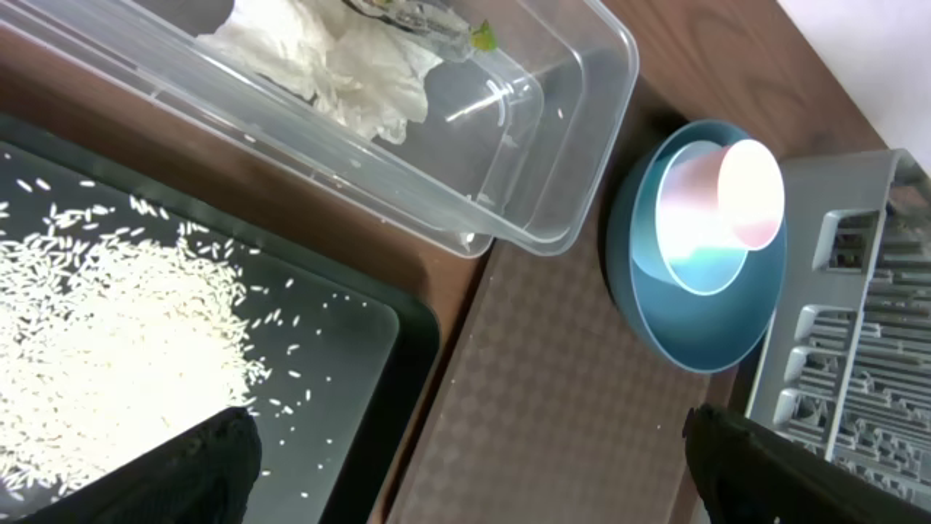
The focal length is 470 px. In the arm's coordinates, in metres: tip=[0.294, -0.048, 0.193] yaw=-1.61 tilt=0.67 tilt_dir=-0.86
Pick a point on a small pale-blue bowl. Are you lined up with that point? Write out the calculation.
Small pale-blue bowl: at (703, 329)
Where the gripper would land, going straight down: (289, 314)
Offset right in the picture ~ 0.337 m
Offset up in the picture ~ -0.029 m
Picture right, in the arm's axes = (cos(yaw), sin(yaw)) = (cos(-1.61), sin(-1.61)) = (-0.039, -0.999)
Picture up, in the arm's axes = (-sin(yaw), cos(yaw)) = (0.999, -0.039)
Move = offset right * picture right + offset up * picture up = 0.337 * (-0.039, -0.999) + (-0.029) * (0.999, -0.039) = (-0.042, -0.336) m
New position = tip + move = (0.294, -0.048) + (-0.042, -0.336) = (0.252, -0.384) m
Length of the move = sqrt((-0.042)**2 + (-0.336)**2) = 0.339 m
Lined up (within 0.02 m)? 0.339 >= 0.02, so no
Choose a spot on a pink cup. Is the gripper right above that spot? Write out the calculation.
Pink cup: at (722, 191)
Where the gripper would land, going straight down: (289, 314)
Offset right in the picture ~ 0.254 m
Offset up in the picture ~ 0.079 m
Picture right, in the arm's axes = (cos(yaw), sin(yaw)) = (cos(-1.61), sin(-1.61)) = (-0.039, -0.999)
Picture up, in the arm's axes = (-sin(yaw), cos(yaw)) = (0.999, -0.039)
Move = offset right * picture right + offset up * picture up = 0.254 * (-0.039, -0.999) + 0.079 * (0.999, -0.039) = (0.069, -0.257) m
New position = tip + move = (0.294, -0.048) + (0.069, -0.257) = (0.363, -0.305) m
Length of the move = sqrt(0.069**2 + (-0.257)**2) = 0.266 m
Lined up (within 0.02 m)? 0.266 >= 0.02, so no
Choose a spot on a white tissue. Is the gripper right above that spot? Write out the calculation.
White tissue: at (341, 58)
Where the gripper would land, going straight down: (289, 314)
Offset right in the picture ~ 0.018 m
Offset up in the picture ~ 0.135 m
Picture right, in the arm's axes = (cos(yaw), sin(yaw)) = (cos(-1.61), sin(-1.61)) = (-0.039, -0.999)
Picture up, in the arm's axes = (-sin(yaw), cos(yaw)) = (0.999, -0.039)
Move = offset right * picture right + offset up * picture up = 0.018 * (-0.039, -0.999) + 0.135 * (0.999, -0.039) = (0.134, -0.023) m
New position = tip + move = (0.294, -0.048) + (0.134, -0.023) = (0.428, -0.071) m
Length of the move = sqrt(0.134**2 + (-0.023)**2) = 0.136 m
Lined up (within 0.02 m)? 0.136 >= 0.02, so no
